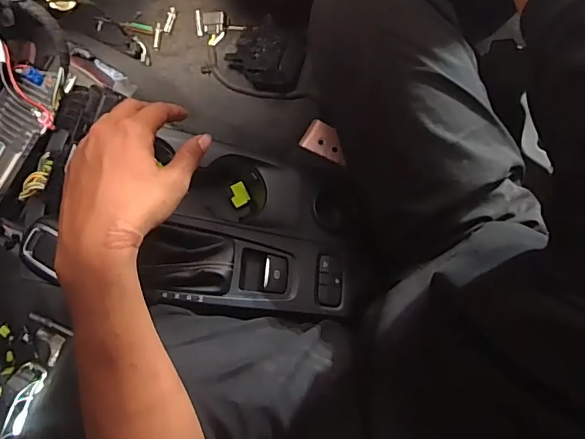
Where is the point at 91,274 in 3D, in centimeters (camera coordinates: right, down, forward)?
(-13.8, 3.7, 31.0)

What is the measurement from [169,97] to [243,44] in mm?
162

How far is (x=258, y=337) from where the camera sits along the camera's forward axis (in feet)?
1.545

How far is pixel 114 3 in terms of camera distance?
0.914 metres

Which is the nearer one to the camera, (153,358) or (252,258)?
(153,358)

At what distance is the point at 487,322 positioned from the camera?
25.8 cm

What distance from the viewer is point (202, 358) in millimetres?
437

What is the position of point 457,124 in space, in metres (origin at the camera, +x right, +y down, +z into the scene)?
(0.171, -0.099, 0.493)

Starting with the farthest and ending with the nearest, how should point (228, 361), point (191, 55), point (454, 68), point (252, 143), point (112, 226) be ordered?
1. point (191, 55)
2. point (252, 143)
3. point (454, 68)
4. point (228, 361)
5. point (112, 226)

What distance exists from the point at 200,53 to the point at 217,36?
0.046m

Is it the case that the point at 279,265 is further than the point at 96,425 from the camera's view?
Yes

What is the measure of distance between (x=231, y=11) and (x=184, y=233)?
582 mm

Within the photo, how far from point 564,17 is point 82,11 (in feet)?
3.079

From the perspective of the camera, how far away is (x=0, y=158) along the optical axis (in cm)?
50.9

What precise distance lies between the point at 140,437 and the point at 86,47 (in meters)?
0.634

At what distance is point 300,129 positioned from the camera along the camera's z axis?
2.831 ft

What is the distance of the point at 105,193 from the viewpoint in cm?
32.0

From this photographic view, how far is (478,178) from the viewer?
490 millimetres

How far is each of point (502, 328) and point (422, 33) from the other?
35.8 centimetres

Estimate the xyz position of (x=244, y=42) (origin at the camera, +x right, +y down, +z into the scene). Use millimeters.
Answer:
(-89, -326, 852)

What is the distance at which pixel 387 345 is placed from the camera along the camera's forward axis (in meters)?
0.404

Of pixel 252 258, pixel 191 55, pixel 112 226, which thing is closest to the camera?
pixel 112 226

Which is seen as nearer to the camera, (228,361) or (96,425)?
(96,425)
